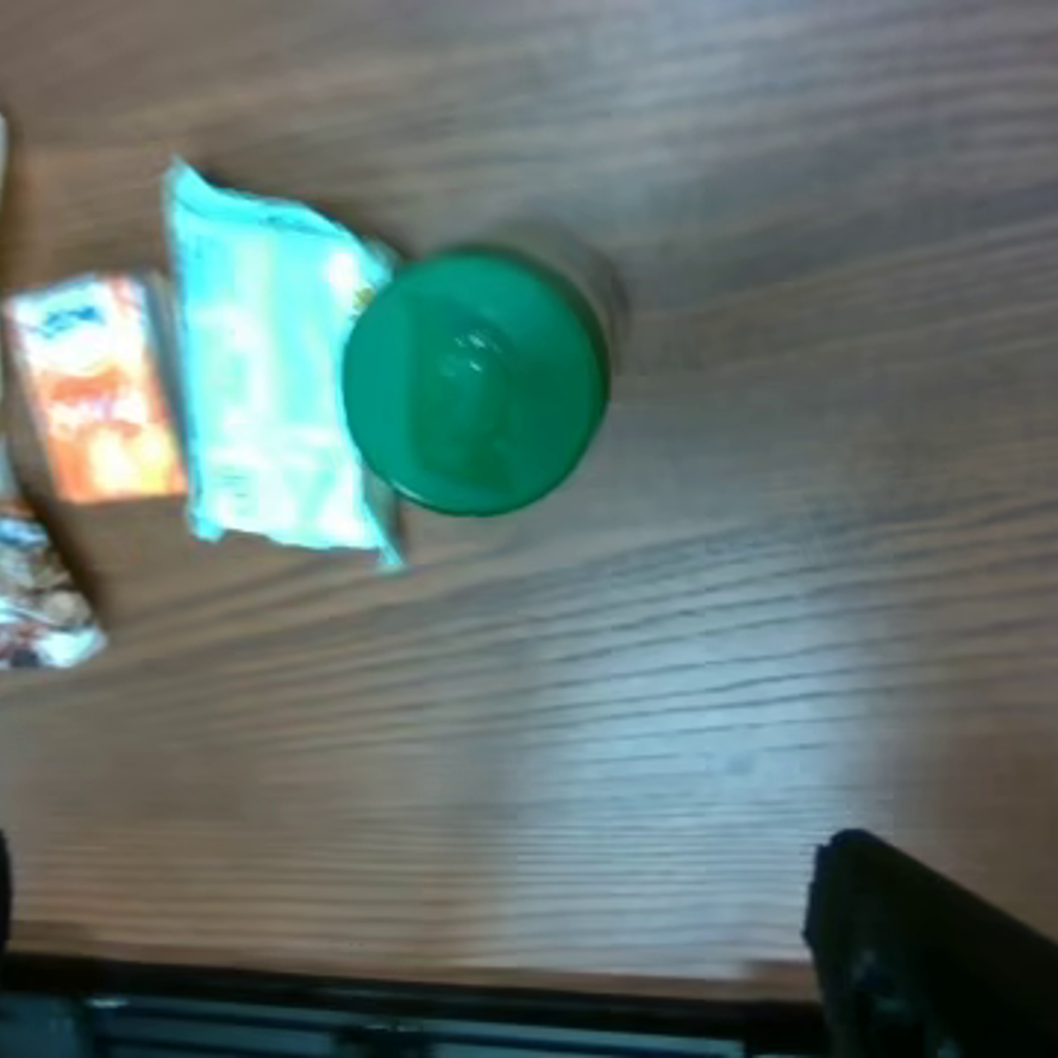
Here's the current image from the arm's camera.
Determine whether the green cap is narrower than 12 cm.

Yes

Depth of the green cap from the viewer? In centimetres, please. No need to be exact. Number only.

23

